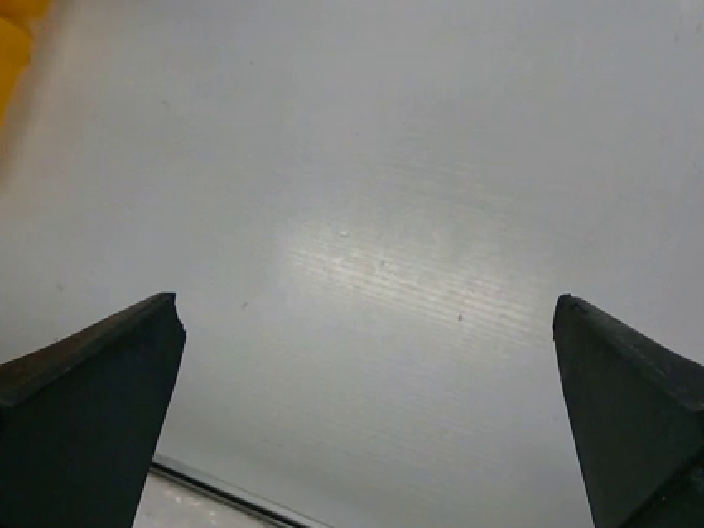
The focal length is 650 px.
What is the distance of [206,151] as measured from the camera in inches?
18.73

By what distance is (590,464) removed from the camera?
12.2 cm

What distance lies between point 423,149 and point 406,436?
17.5cm

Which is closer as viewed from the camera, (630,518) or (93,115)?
(630,518)

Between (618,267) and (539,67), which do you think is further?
(539,67)

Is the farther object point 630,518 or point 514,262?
point 514,262

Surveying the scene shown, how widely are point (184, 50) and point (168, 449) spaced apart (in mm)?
295

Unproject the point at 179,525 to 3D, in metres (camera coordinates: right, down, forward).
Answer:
(-0.108, 0.164, 0.422)

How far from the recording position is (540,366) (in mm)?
357

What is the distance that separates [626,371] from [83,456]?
0.288ft

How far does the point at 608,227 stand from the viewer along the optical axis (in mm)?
355

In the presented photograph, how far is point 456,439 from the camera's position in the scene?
36.8 cm

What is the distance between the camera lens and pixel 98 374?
0.367 ft

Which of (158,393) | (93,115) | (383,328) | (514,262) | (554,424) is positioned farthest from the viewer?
(93,115)

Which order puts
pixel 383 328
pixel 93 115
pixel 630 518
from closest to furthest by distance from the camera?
1. pixel 630 518
2. pixel 383 328
3. pixel 93 115

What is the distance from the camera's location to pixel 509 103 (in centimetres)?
39.1

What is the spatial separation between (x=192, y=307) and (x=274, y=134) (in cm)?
13.1

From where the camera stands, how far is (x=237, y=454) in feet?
1.377

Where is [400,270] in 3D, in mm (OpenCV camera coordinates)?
(30, 4, 400)

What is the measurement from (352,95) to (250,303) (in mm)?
155

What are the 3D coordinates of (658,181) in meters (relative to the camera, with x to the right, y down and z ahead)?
(0.170, -0.046, 0.349)

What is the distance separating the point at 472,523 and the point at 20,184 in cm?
43.8

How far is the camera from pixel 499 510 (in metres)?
0.352
